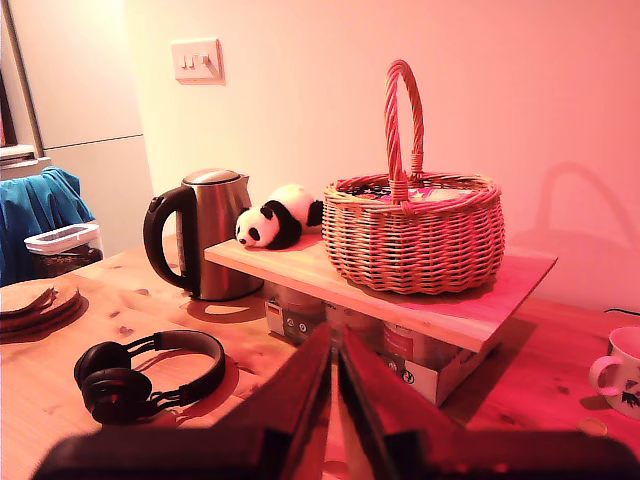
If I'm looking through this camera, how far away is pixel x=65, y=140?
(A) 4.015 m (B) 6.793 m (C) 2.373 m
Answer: (C)
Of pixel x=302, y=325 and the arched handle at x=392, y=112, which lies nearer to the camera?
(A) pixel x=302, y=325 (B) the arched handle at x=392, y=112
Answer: (B)
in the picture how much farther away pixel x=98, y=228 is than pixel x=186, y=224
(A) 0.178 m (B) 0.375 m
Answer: (B)
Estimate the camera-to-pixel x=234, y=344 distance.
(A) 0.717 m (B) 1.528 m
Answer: (A)
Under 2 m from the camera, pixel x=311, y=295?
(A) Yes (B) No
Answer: (A)
